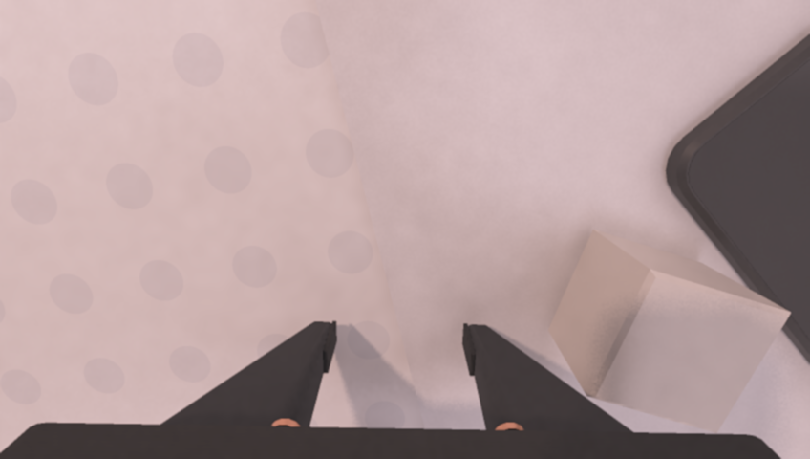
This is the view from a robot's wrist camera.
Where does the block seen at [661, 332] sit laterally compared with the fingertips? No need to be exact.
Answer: Maybe 6 cm right.
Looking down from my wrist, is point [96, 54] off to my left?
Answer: Yes.
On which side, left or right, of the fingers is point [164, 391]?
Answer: Going by the photo, left.
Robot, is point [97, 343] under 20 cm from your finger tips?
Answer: Yes.
